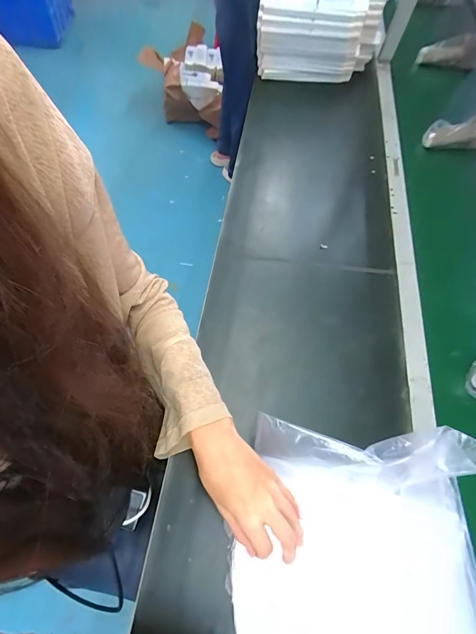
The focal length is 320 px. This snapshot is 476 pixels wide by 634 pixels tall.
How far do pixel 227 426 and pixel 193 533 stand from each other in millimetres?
141

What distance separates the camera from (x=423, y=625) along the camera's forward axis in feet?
1.057

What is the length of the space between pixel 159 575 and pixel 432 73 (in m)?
1.292

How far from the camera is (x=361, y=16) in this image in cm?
68.0

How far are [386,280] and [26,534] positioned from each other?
21.71 inches

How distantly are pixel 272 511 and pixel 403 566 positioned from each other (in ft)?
0.602

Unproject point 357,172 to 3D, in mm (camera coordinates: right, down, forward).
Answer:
(255, -307, 737)

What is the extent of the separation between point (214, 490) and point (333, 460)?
0.429 ft

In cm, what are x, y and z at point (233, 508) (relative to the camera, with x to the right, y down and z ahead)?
(-0.6, 18.9, 30.3)

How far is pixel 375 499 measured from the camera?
14.98 inches

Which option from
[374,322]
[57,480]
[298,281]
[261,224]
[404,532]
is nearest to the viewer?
[57,480]

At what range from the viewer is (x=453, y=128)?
2.336ft

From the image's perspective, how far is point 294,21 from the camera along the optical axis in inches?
27.55

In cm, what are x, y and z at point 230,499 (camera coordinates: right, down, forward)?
(-0.8, 18.0, 30.4)

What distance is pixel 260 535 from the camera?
0.299 metres

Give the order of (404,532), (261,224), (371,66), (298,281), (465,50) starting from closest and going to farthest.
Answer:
1. (404,532)
2. (298,281)
3. (261,224)
4. (371,66)
5. (465,50)

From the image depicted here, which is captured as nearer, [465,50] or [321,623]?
[321,623]

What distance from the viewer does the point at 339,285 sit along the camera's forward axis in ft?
1.715

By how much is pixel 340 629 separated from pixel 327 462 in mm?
168

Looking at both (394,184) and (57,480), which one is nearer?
(57,480)

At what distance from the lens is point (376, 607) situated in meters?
0.333

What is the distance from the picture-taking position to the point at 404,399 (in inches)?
17.15

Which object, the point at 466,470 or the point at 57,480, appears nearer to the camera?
the point at 57,480
